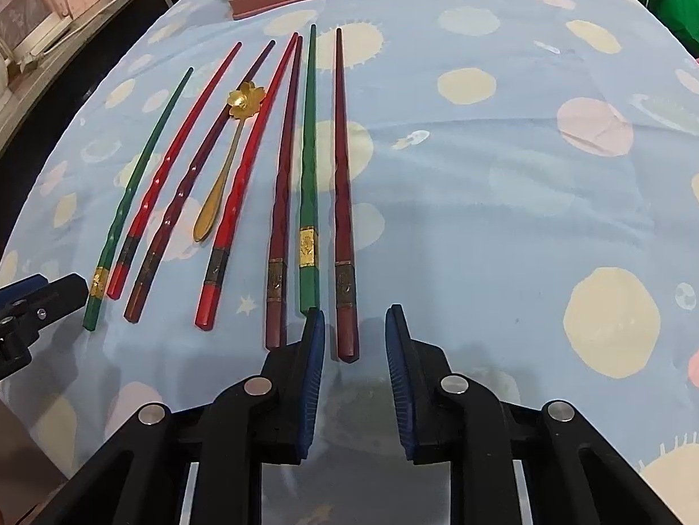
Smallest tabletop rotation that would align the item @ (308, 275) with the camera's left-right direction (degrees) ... 89 deg
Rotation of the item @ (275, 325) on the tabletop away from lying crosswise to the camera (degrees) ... 89 deg
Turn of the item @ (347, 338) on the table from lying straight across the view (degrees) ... 89 deg
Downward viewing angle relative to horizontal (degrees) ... 62 deg
